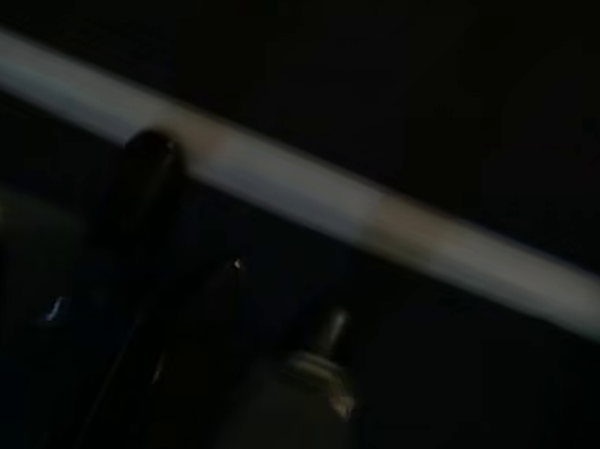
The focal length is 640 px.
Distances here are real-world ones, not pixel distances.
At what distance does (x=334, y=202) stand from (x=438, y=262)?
0.394ft

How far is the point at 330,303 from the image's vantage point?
0.642 metres

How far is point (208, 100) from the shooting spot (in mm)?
656

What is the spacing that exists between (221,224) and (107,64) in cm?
20.0

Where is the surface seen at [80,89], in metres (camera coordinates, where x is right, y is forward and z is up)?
(-0.219, 0.672, 0.136)

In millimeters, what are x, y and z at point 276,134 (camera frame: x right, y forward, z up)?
(-22, 649, 91)

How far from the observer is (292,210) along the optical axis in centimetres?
64.8

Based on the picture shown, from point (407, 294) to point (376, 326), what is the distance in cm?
4.3

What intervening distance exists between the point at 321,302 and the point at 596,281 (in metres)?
0.276

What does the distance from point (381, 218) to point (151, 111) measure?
25.3cm

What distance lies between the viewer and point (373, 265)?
0.640 metres

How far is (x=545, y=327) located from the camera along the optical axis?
2.062 feet

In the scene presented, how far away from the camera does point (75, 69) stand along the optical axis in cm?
67.4

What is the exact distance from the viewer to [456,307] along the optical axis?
2.080ft

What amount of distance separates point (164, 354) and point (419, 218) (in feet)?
1.863

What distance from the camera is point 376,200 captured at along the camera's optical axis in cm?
63.9

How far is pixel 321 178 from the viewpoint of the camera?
645 millimetres

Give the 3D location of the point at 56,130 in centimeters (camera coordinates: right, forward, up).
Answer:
(-24.0, 67.1, 9.4)
